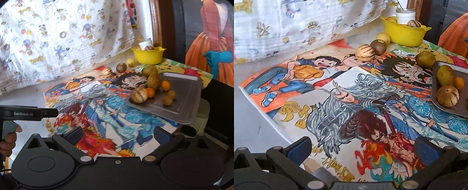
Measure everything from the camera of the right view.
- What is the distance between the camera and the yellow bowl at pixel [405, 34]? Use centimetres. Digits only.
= 56.7
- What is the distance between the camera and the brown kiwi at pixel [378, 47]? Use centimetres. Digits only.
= 48.9
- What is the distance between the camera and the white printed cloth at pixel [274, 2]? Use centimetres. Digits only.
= 26.5
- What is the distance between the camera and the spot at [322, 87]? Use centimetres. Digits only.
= 32.8
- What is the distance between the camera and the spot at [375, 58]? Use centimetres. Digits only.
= 48.5
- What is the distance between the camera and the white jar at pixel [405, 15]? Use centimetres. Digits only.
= 54.8
